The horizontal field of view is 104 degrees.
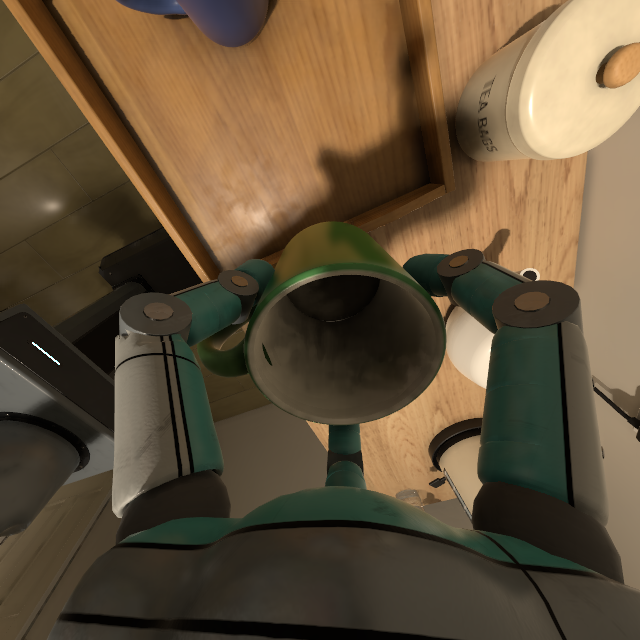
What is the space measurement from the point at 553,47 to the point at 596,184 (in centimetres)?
22.0

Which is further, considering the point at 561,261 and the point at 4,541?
the point at 4,541

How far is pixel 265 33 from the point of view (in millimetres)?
231

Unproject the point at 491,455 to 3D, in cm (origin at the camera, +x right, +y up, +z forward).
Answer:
(3.3, -2.6, 4.9)

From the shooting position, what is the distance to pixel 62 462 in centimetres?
38.5

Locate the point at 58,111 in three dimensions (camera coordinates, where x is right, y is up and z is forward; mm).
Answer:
(-953, 760, 911)

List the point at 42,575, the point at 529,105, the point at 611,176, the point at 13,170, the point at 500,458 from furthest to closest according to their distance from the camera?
1. the point at 42,575
2. the point at 13,170
3. the point at 611,176
4. the point at 529,105
5. the point at 500,458

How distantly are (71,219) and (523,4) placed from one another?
5.063 feet

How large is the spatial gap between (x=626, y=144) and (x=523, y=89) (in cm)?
18.6

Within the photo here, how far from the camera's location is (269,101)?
255 millimetres

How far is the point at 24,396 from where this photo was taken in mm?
356

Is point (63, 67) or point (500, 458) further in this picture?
point (63, 67)

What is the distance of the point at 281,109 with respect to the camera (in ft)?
0.847

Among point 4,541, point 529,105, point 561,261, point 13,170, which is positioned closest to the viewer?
point 529,105

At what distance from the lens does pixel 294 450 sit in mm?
1331

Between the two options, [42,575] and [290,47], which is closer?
[290,47]

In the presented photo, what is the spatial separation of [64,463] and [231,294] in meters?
0.523

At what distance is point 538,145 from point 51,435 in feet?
2.264

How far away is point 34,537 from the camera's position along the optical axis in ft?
5.210

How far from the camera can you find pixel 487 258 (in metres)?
0.355

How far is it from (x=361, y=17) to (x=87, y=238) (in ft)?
4.660

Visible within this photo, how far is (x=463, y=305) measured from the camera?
8.7 centimetres

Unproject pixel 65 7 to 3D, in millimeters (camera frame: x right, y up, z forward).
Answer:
(-222, 273, 218)
